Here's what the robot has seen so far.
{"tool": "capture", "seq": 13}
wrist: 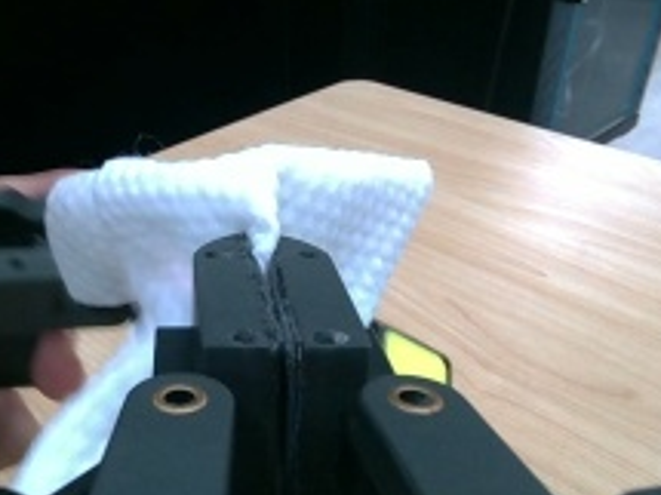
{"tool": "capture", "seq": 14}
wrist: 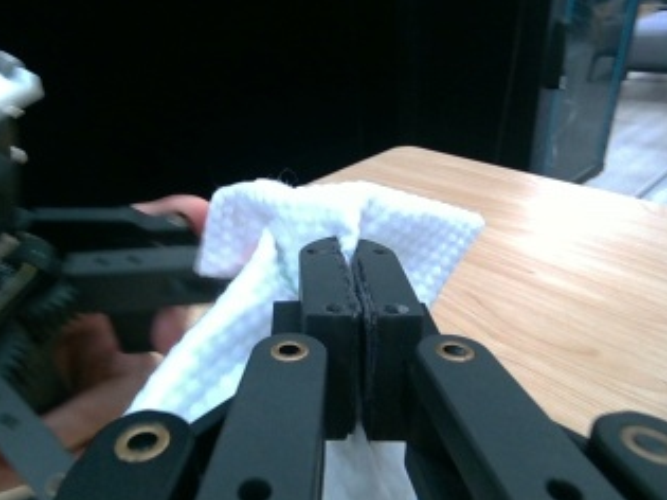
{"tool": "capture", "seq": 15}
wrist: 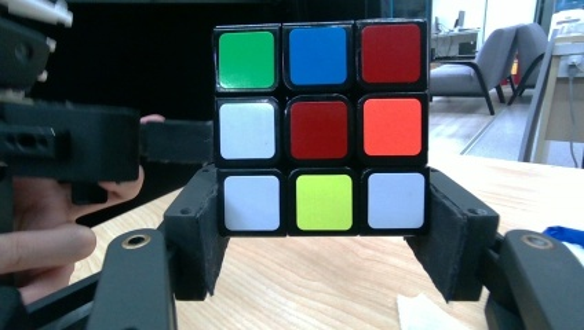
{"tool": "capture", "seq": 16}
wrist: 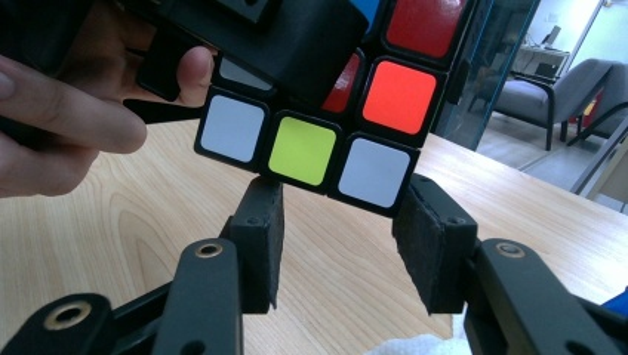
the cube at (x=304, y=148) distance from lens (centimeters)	9.5
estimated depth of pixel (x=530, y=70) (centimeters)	374.8
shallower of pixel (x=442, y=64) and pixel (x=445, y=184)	pixel (x=442, y=64)
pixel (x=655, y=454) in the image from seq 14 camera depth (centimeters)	5.4
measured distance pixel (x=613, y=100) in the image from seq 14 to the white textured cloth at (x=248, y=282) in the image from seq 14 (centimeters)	203.2
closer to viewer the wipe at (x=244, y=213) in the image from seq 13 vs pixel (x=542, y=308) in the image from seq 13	wipe at (x=244, y=213) in the image from seq 13
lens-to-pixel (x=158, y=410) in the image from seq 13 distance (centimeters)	6.4
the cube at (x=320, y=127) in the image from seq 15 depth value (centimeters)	7.9
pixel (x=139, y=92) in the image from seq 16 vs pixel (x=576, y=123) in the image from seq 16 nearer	pixel (x=139, y=92) in the image from seq 16
